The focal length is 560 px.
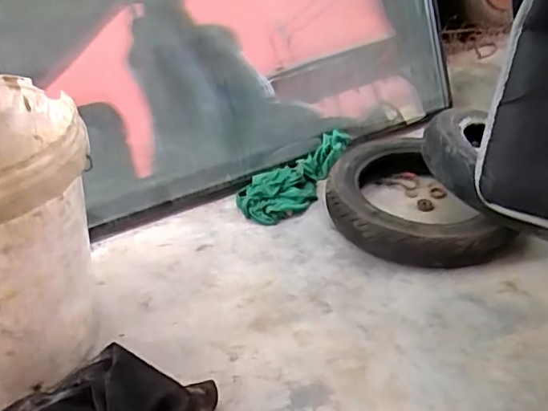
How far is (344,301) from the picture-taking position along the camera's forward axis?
0.91m

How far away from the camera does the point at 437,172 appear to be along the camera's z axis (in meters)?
1.00

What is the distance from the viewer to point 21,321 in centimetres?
66.9

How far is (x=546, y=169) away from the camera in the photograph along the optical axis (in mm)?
715

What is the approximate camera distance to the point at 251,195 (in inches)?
42.81

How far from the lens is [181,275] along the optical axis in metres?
0.96

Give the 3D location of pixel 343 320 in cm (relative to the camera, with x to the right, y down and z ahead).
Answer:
(11.0, 18.1, 87.3)

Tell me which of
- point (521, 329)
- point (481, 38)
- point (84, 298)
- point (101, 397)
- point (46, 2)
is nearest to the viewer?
point (101, 397)

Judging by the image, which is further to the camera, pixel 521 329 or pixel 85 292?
pixel 521 329

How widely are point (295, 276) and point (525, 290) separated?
380 millimetres

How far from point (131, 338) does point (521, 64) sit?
2.205ft

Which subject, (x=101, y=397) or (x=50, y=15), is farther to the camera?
(x=50, y=15)

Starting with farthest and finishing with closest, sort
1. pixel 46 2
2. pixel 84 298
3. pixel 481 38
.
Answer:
pixel 481 38, pixel 46 2, pixel 84 298

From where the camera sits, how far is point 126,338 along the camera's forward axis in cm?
84.4

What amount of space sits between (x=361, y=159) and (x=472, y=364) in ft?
1.57

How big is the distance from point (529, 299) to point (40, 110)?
802 mm

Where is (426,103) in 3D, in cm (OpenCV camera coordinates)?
(38.8, -26.0, 141.5)

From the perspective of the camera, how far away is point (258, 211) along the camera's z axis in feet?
3.53

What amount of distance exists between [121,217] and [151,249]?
0.08 meters

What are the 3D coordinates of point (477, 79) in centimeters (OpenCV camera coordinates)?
(61.6, -37.9, 167.9)

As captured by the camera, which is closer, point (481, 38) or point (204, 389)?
point (204, 389)

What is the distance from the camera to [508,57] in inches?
28.85

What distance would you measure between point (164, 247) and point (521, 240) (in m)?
0.65
